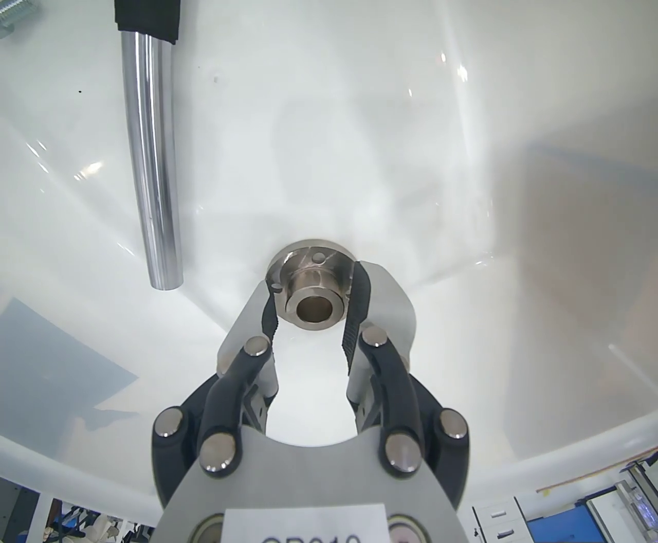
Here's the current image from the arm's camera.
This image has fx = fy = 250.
Q1. Compare point (x=488, y=169) with point (x=437, y=407): which one is closer to the camera?
A1. Point (x=437, y=407), by the look of it.

Q2. Camera distance of point (x=349, y=169)?
A2. Roughly 12.1 centimetres from the viewpoint.

Q3. Is point (x=164, y=125) nearer the camera than point (x=85, y=366), or is it the reverse?
A3. The nearer one is point (x=164, y=125).

Q4. Next, the distance between point (x=85, y=366) and point (x=526, y=275).
A4. I get 32.1 centimetres.

Q5. Is point (x=485, y=353) at less than 30 centimetres from the camera?
A5. yes

Q6. depth from camera for point (x=526, y=275)
A6. Approximately 16.1 centimetres.

Q7. How far off is point (x=349, y=169) from point (x=488, y=169)?
A7. About 7.4 centimetres.

